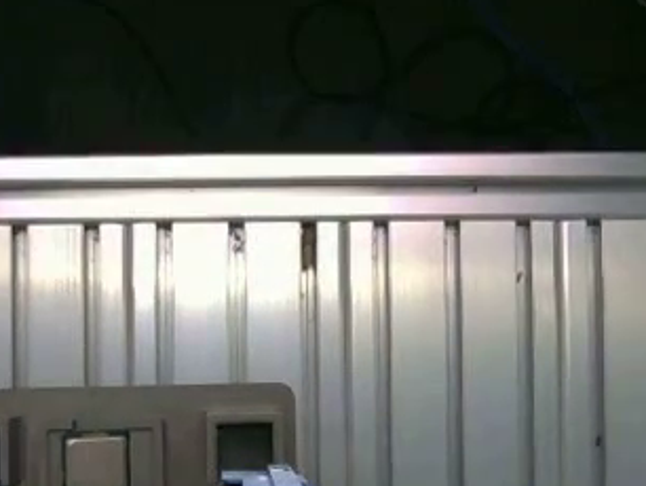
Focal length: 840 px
Looking through the camera, the surface at (353, 36) is about 1.37 metres away.
Depth-wise, of the surface at (106, 326) and the surface at (110, 89), the nearer is the surface at (106, 326).
Along the camera's viewing axis, the surface at (233, 282) is 0.47 metres out.
Seen from the camera, the surface at (516, 1) lies at a depth of 1.41 metres.
The surface at (617, 182) appears at a camera distance of 0.49 metres.
